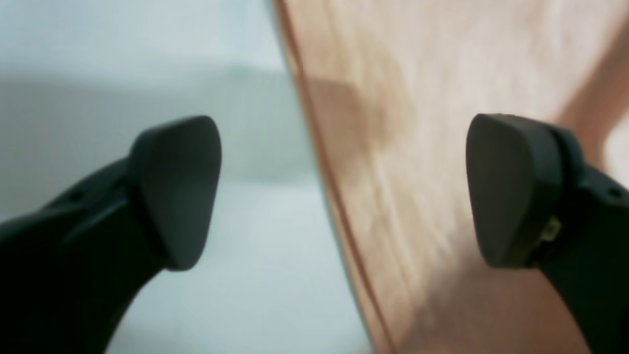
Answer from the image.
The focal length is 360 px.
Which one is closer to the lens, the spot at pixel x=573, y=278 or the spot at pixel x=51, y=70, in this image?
The spot at pixel x=573, y=278.

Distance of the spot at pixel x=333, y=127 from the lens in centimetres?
14.6 centimeters.

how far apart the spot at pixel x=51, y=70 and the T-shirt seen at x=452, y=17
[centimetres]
15.8 centimeters.

